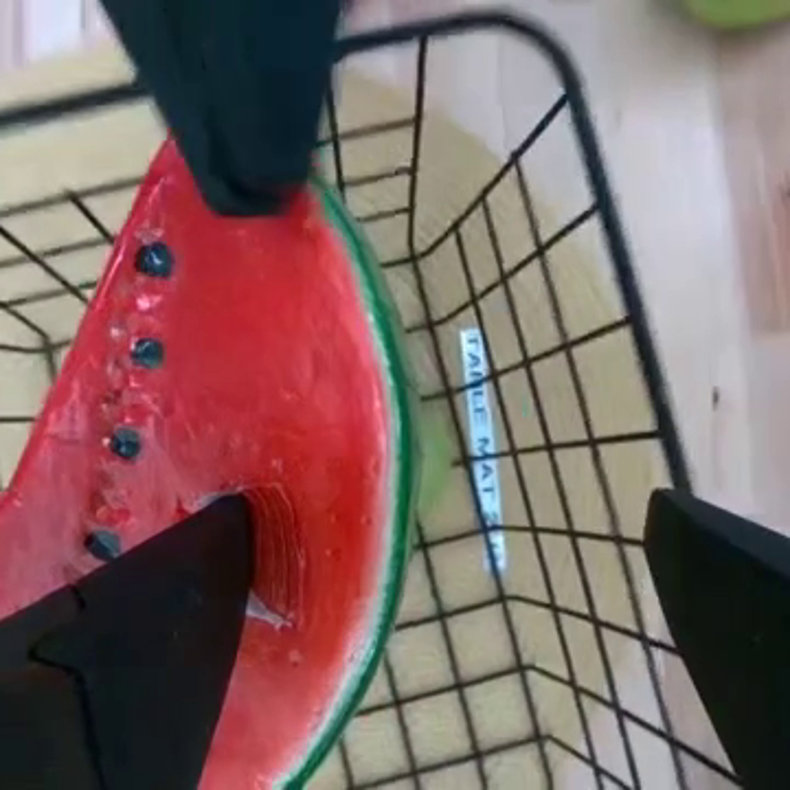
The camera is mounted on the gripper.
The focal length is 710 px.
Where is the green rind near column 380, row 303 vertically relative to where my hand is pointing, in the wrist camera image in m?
up by 0.034 m

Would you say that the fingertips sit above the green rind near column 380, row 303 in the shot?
no

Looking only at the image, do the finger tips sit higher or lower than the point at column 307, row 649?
higher

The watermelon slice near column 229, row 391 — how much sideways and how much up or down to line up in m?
left by 0.034 m and up by 0.020 m

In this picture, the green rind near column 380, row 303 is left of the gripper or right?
left

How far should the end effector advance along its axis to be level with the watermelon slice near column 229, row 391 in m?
roughly 0.005 m

